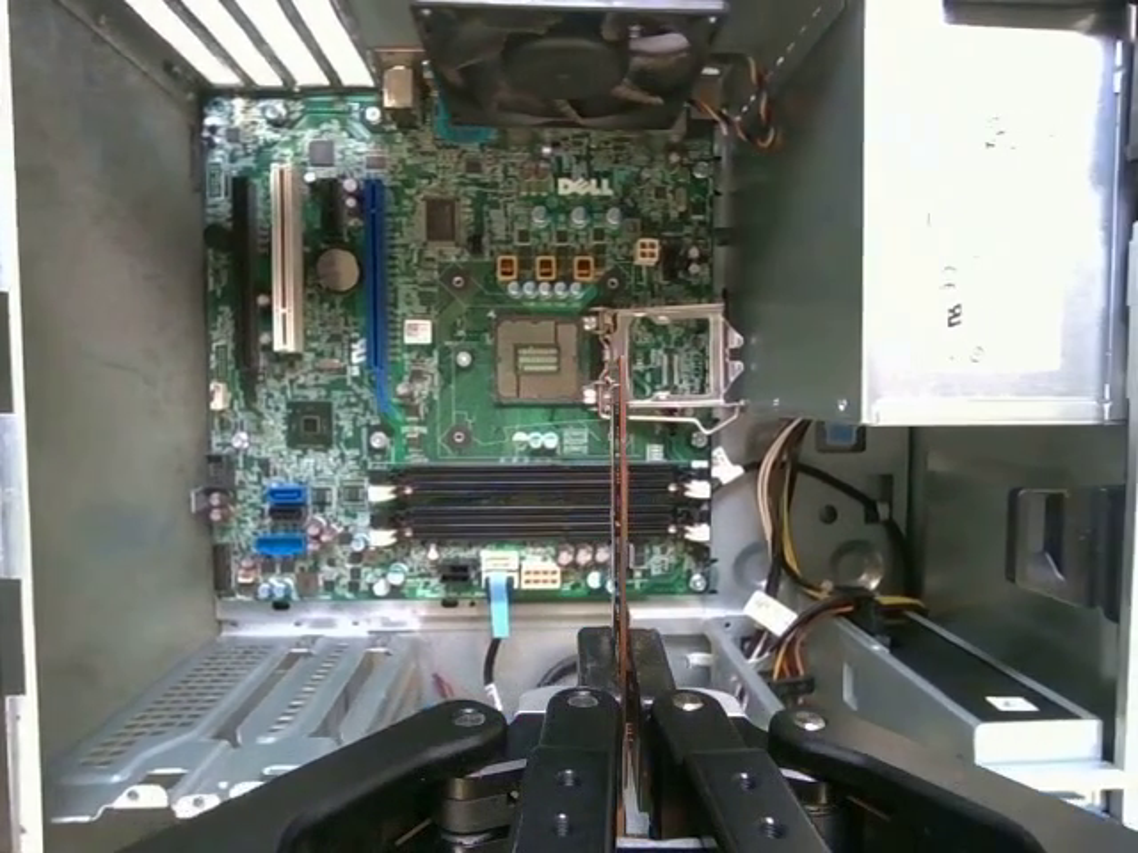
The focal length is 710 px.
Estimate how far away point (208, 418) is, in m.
0.34
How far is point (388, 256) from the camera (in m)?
0.34
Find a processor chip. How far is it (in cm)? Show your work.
Pixel: (536, 347)
Edges: (496, 359), (580, 359)
Span in the image = 580 - 496 = 84 px
Actual span: about 4.0 cm
Distance = focal length * actual span / span in the image = 710 * 4.0 / 84 = 33.8 cm
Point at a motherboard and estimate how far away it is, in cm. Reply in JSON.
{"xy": [420, 276], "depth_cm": 33.9}
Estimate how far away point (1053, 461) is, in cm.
24.5
